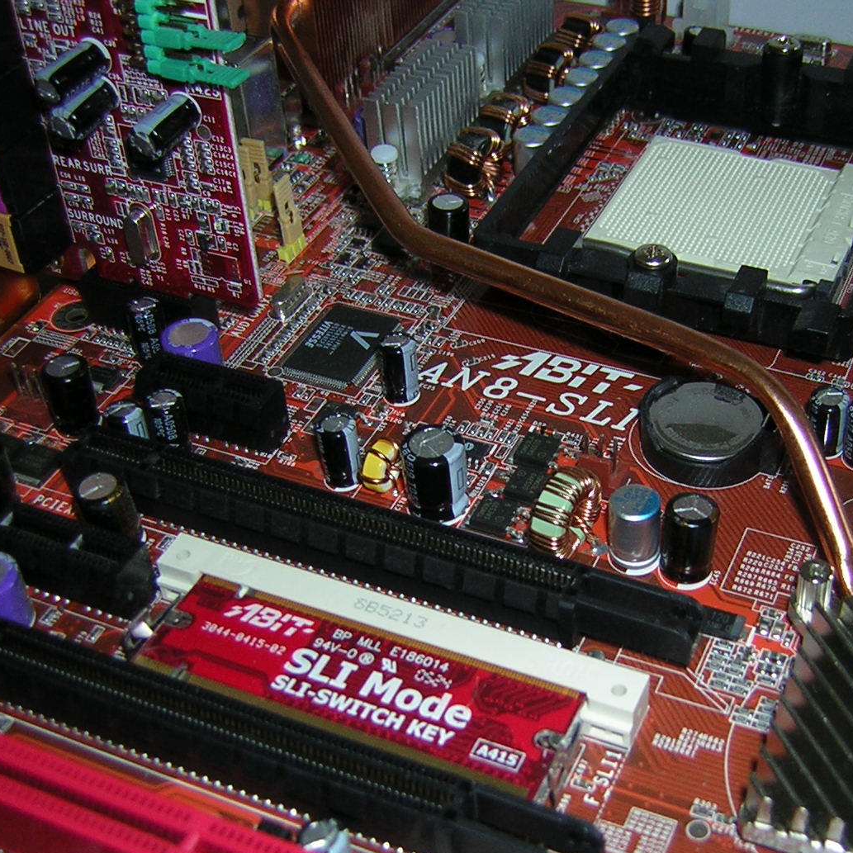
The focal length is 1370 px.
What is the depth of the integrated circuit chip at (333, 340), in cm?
25.9
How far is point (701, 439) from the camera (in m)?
0.24
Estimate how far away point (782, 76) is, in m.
0.30
